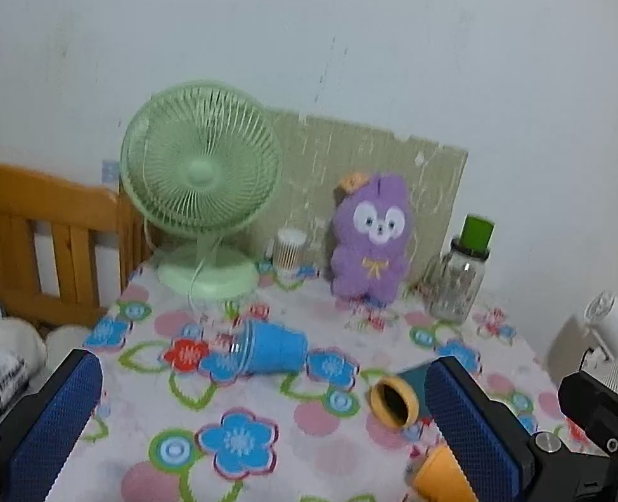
Q: Is the point at [457, 499] nearer the camera than the point at [0, 345] is? (yes/no)
A: yes
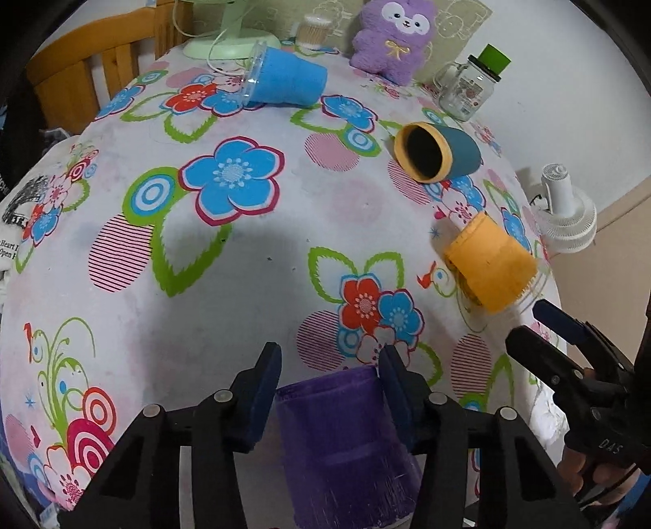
Q: Is the point at [435, 289] nearer the camera than the point at [271, 357] is? (yes/no)
A: no
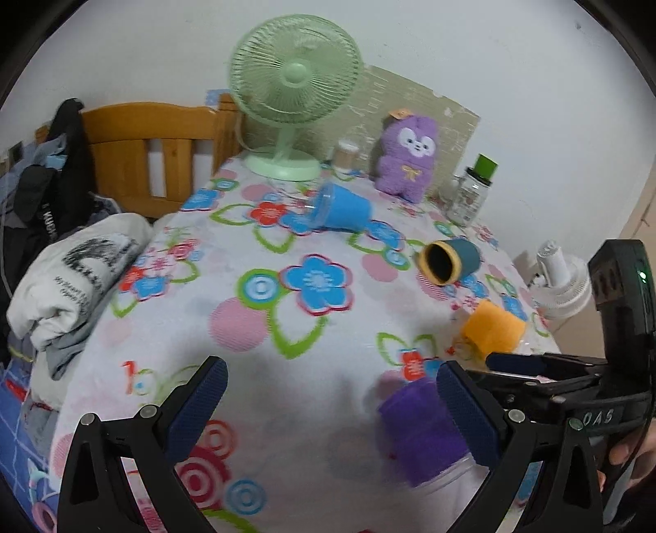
Q: Is the point at [447, 342] nearer the camera than the point at [477, 290] is? (yes/no)
A: yes
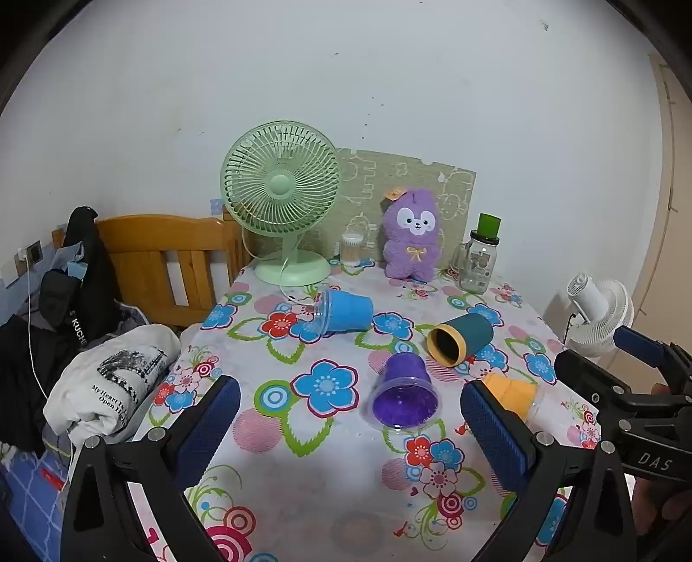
Q: Is the point at [369, 174] nearer the camera than the point at [203, 286] is? (yes/no)
A: yes
